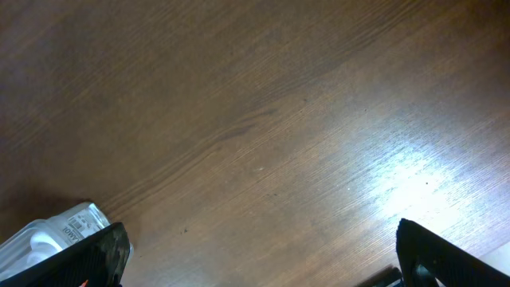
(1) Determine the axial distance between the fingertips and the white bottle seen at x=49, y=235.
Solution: 15.6cm
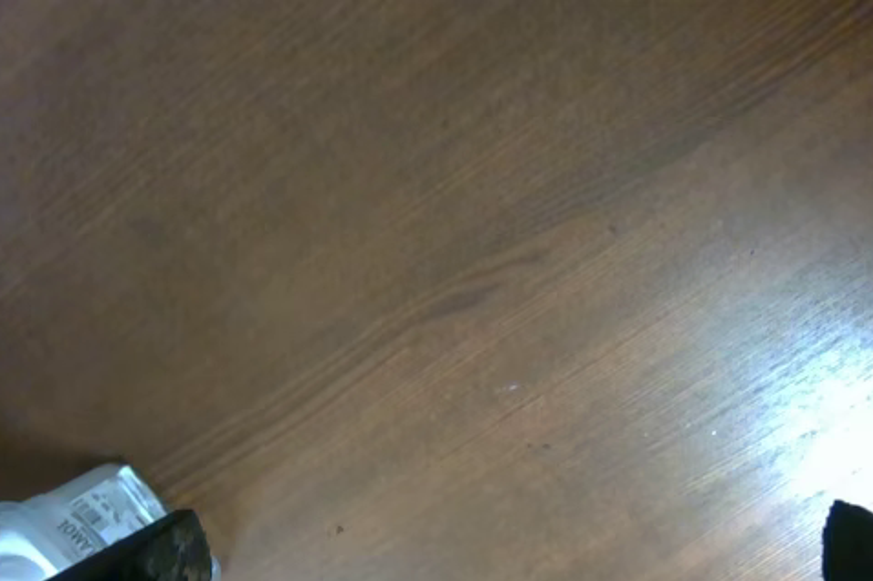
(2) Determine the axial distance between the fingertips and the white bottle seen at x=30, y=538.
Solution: 15.7cm
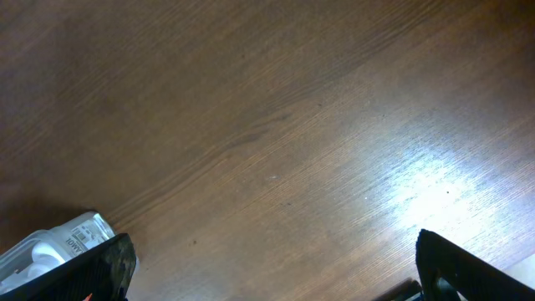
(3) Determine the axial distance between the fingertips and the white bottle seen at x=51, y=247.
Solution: 15.6cm
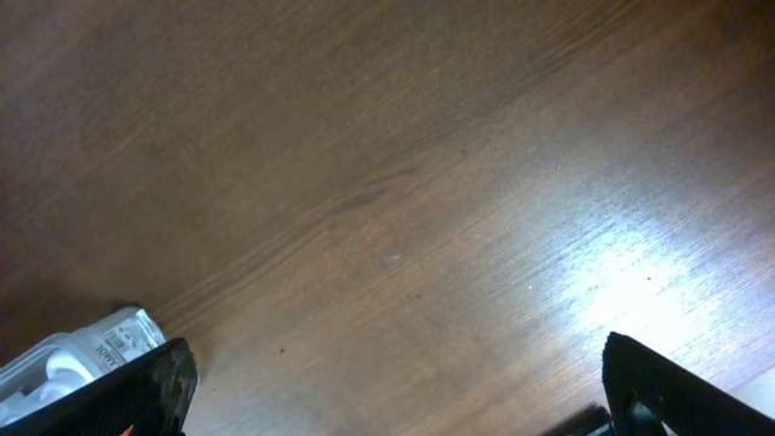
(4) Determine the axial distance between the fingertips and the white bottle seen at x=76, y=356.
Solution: 15.7cm
